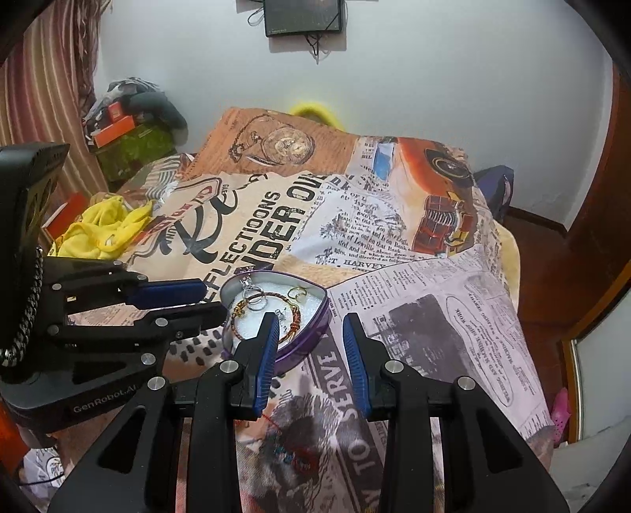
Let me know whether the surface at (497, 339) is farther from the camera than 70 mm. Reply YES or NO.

YES

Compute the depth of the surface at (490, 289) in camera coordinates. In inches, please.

It's roughly 9.8 in from the lens.

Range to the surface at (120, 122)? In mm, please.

Approximately 949 mm.

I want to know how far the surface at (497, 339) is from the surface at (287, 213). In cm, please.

Roughly 30.3 cm in a straight line.

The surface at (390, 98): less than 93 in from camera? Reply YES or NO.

YES

